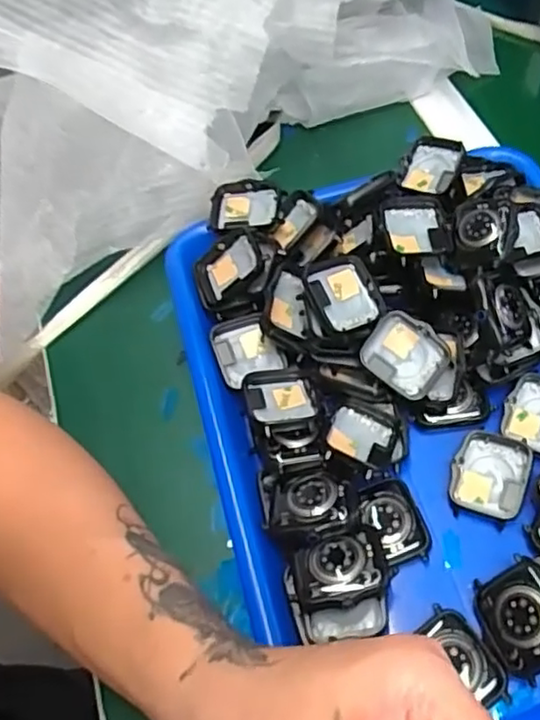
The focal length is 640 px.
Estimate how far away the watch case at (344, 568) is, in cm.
29.6
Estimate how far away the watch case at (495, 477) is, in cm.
33.2
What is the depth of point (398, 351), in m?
0.344
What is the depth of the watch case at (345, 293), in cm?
35.3
